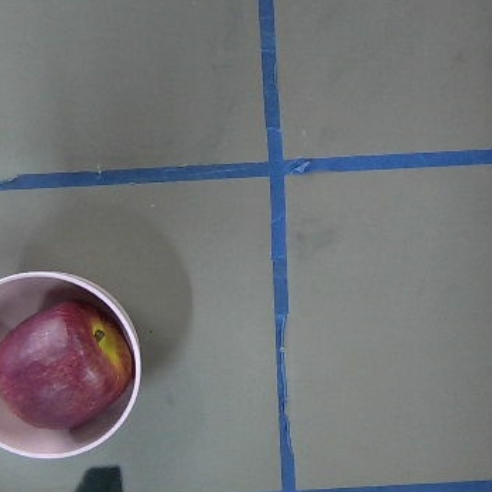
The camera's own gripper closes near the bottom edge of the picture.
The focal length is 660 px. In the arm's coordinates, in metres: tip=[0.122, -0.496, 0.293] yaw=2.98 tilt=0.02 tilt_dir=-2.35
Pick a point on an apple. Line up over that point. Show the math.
Apple: pixel (61, 366)
Going straight down, the gripper lands at: (286, 288)
Error right in the picture ≈ -0.137 m
Error up in the picture ≈ -0.034 m
Picture right, in the arm's axes = (cos(yaw), sin(yaw)) = (cos(2.98), sin(2.98)) = (-0.987, 0.161)
Picture up, in the arm's axes = (-sin(yaw), cos(yaw)) = (-0.161, -0.987)
Move = error right * picture right + error up * picture up = -0.137 * (-0.987, 0.161) + (-0.034) * (-0.161, -0.987) = (0.141, 0.012) m
Target = tip + move = (0.122, -0.496) + (0.141, 0.012) = (0.263, -0.484) m
Distance to move = sqrt(0.141^2 + 0.012^2) = 0.142 m
Lined up before the move (within 0.02 m)? 0.142 >= 0.02, so no
